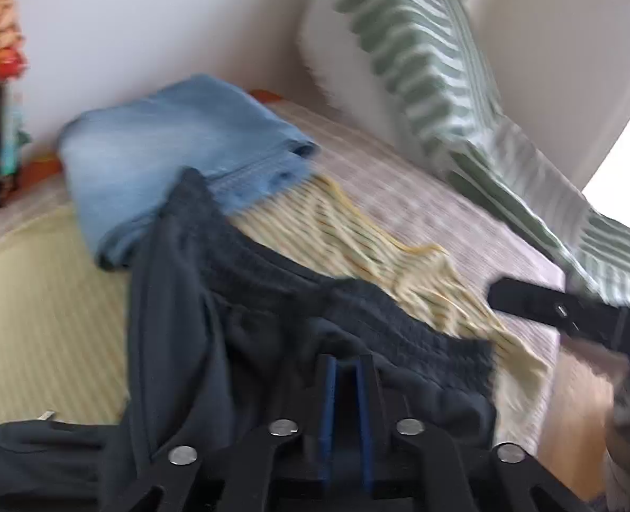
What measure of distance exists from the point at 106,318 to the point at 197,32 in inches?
17.59

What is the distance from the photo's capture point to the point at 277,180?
31.3 cm

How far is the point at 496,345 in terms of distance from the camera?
0.255m

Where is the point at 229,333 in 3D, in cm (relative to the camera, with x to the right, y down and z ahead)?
(-4.5, 4.0, 16.2)

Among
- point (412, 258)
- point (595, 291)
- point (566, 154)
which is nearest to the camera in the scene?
point (412, 258)

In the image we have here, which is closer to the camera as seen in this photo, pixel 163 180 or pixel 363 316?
pixel 363 316

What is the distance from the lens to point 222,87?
32.6cm

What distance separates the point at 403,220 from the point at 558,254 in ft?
0.914

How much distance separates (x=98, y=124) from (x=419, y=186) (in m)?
0.401

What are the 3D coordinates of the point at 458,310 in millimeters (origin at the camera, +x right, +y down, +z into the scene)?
(129, 48, 270)

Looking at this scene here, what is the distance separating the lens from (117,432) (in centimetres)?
12.0

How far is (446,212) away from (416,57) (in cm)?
23.7

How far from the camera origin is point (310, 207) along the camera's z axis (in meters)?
0.315

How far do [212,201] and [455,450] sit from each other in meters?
0.236

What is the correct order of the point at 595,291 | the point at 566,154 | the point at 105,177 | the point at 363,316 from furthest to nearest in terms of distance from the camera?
the point at 566,154
the point at 595,291
the point at 105,177
the point at 363,316

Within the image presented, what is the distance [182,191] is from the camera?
23.0 centimetres

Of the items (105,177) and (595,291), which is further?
(595,291)

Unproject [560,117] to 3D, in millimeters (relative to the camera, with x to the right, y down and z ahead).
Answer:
(805, -487, 779)

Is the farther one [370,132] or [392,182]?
[370,132]

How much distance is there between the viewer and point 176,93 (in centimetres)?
31.9

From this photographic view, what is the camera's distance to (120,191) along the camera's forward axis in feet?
0.706

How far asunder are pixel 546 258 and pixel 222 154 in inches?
17.42

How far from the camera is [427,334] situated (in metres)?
0.174
